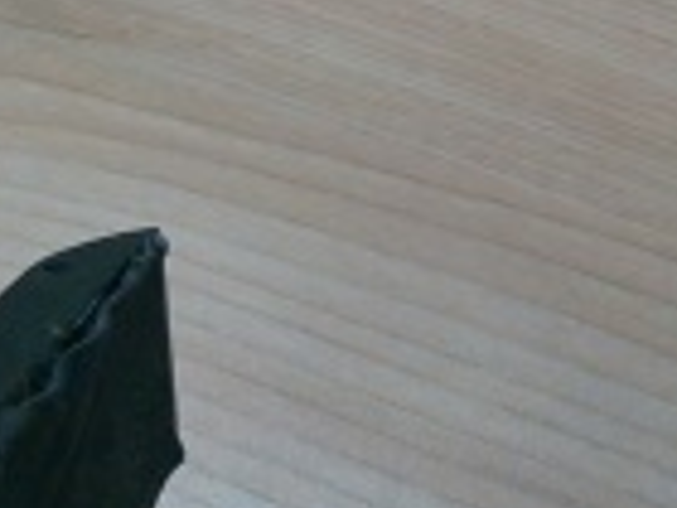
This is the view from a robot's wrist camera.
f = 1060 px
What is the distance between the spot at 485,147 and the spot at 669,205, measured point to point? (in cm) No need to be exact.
3 cm.
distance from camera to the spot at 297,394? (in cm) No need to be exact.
17 cm.
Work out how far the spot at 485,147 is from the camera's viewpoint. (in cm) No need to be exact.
19 cm.
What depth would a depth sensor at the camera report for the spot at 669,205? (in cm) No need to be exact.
18 cm.
